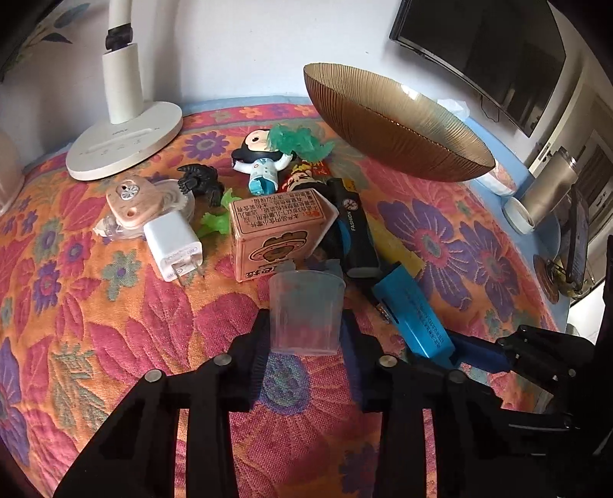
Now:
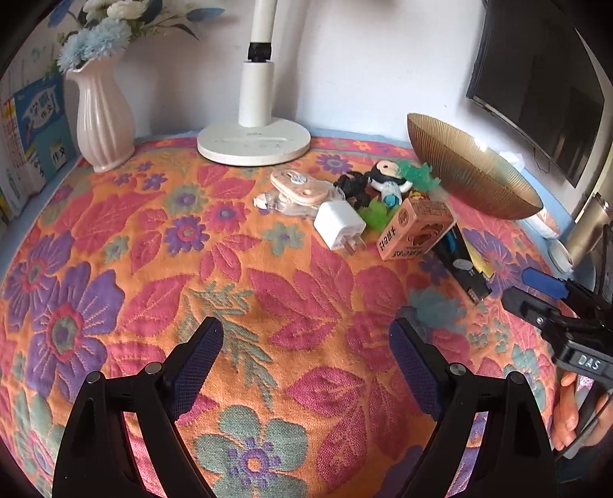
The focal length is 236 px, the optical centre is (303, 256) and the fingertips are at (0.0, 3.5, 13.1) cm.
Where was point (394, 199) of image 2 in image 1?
[260, 185]
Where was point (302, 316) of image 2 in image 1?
[136, 379]
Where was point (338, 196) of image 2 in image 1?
[182, 200]
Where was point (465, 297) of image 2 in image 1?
[372, 315]
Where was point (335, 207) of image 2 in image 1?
[153, 229]
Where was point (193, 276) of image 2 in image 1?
[52, 337]
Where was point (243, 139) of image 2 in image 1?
[106, 143]
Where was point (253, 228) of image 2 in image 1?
[94, 267]
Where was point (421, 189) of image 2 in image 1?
[310, 160]
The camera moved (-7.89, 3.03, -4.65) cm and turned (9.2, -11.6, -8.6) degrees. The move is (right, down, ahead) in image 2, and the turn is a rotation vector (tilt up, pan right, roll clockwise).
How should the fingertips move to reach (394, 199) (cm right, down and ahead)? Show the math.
In image 1: (260, 185)
Lens distortion: too large to triangulate
Estimated depth ≈ 21.2 cm
Right of the camera ≈ 8.8 cm
Down from the camera ≈ -5.5 cm
Offset = (right, down, depth) − fingertips = (8.8, -5.5, 21.2) − (0.0, 3.5, 13.1) = (8.8, -9.0, 8.1) cm
If I closed now, would that point be between the fingertips? no
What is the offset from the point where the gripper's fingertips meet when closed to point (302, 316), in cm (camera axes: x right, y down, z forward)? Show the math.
In image 1: (136, 379)
Lens distortion: too large to triangulate
Estimated depth ≈ 14.2 cm
Right of the camera = (x − centre x) × depth / focal length = (302 − 303) × 14.2 / 236 = -0.1 cm
Down from the camera = (y − centre y) × depth / focal length = (316 − 256) × 14.2 / 236 = 3.6 cm
Offset = (right, down, depth) − fingertips = (-0.1, 3.6, 14.2) − (0.0, 3.5, 13.1) = (-0.1, 0.1, 1.1) cm
If I closed now, would that point be between the fingertips? maybe
